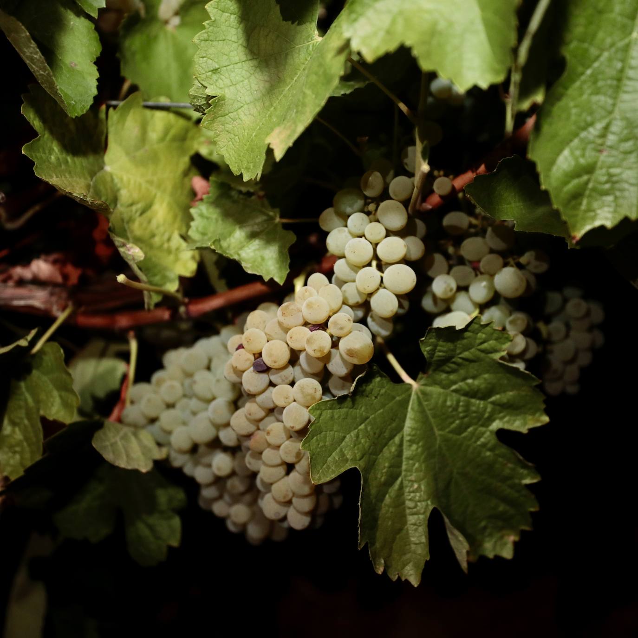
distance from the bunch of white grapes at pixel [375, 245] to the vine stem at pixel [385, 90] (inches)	3.5
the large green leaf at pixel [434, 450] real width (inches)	5.3
